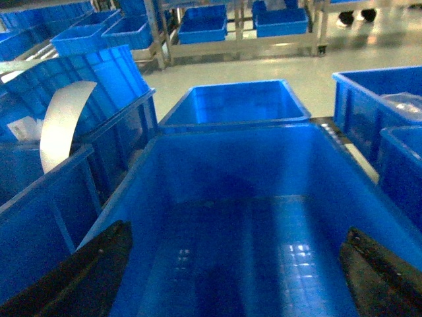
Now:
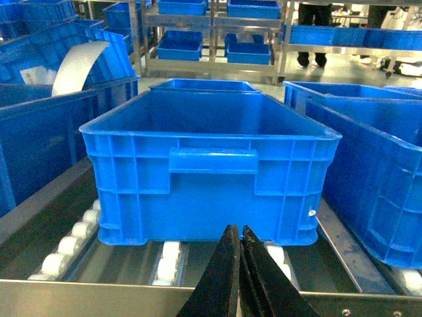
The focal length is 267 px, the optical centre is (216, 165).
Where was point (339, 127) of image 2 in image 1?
out of view
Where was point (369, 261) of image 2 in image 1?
out of view
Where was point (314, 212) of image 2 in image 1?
out of view
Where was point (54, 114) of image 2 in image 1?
[26, 216]
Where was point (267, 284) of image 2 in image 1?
on the gripper
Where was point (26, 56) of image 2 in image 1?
[9, 108]
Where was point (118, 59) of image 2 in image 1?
[124, 80]
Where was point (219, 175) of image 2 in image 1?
out of view
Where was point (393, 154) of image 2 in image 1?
out of view
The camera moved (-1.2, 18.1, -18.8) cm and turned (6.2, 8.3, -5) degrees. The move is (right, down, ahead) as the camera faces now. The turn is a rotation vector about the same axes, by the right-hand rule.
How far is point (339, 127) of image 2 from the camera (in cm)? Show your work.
In image 1: out of view, so can't triangulate
Depth ≈ 47.0 cm
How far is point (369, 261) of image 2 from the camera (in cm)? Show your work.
In image 1: out of view, so can't triangulate
Depth ≈ 32.7 cm
